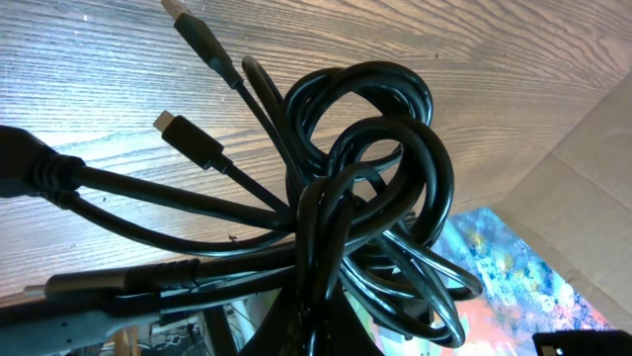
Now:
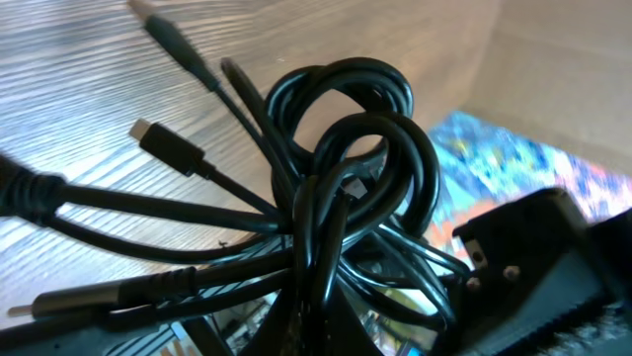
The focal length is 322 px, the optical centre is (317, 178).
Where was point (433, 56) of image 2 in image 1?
[494, 155]
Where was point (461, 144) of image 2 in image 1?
[478, 239]
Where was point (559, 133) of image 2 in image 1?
[574, 267]
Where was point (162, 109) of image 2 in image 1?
hidden
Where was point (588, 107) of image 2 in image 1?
[610, 256]
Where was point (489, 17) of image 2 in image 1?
[551, 141]
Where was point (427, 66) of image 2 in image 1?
[486, 161]
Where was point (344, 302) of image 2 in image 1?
on the gripper
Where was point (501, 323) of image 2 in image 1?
moved
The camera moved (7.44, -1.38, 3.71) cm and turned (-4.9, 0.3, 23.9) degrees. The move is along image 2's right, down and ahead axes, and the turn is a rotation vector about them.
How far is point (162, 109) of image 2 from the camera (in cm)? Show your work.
Match in image 1: hidden, so can't triangulate
Depth by eye ≈ 25.8 cm
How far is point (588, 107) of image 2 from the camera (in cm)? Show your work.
Match in image 1: (610, 256)
Lens distortion: small
Corrected for the turn = (610, 256) rotated by (4.9, -0.3, -23.9) degrees = (608, 104)
Disparity in x = 608 - 588 = 20 px
Pixels from centre = 608 - 317 = 291 px
Depth = (focal length · move right - pixels from centre · move ahead) / disparity = (322 · 7.44 - 291 · 3.71) / 20 = (2395.68 - 1079.61) / 20 = 1316.07 / 20 = 65.8 cm
